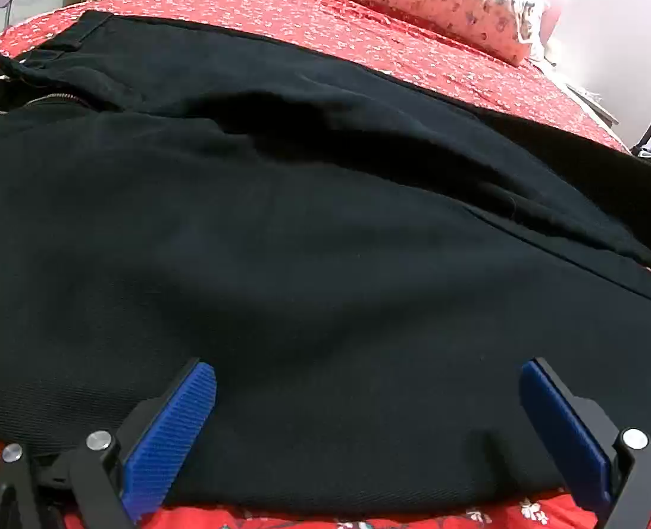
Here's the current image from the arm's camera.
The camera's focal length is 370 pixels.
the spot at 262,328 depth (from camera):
4.7 inches
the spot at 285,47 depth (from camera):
12.7 inches
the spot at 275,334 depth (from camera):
4.7 inches
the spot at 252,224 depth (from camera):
6.2 inches
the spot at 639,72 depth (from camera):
51.1 inches
